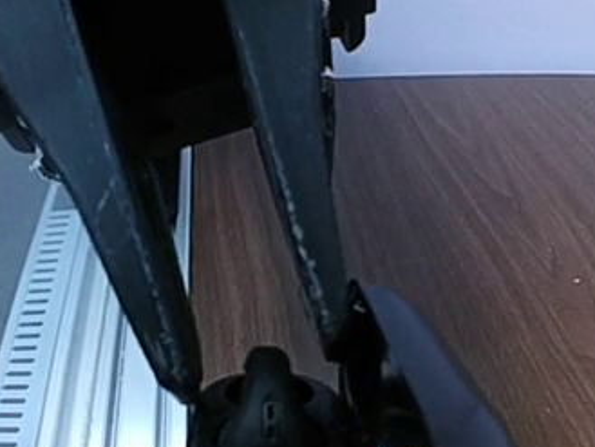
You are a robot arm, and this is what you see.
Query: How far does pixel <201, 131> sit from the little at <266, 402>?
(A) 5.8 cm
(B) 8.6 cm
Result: B
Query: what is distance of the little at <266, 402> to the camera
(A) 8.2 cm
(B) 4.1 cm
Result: A
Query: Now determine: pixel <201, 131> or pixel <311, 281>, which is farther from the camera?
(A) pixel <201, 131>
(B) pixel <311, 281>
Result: A
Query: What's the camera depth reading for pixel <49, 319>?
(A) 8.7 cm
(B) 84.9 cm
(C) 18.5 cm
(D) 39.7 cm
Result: D
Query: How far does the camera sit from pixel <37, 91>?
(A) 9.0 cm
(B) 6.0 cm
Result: A
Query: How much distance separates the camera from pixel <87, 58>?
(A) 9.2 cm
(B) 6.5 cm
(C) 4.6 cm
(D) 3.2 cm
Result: A
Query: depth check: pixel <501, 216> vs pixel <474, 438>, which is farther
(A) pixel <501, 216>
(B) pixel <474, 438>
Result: A
